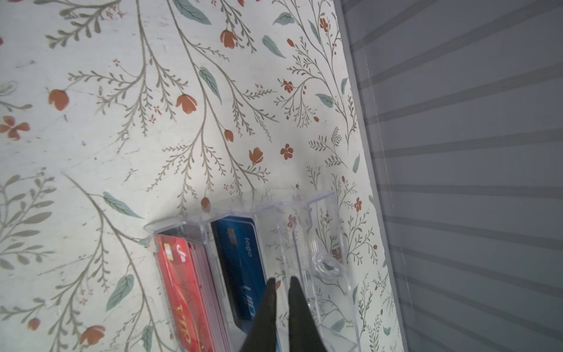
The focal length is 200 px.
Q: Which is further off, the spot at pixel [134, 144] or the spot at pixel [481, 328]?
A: spot at pixel [481, 328]
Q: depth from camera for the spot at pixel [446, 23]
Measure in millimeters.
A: 232
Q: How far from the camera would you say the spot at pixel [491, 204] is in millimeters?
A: 248
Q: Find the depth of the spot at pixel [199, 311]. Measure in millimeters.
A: 125
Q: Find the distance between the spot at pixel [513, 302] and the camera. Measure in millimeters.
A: 259
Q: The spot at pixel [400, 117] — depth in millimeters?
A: 301
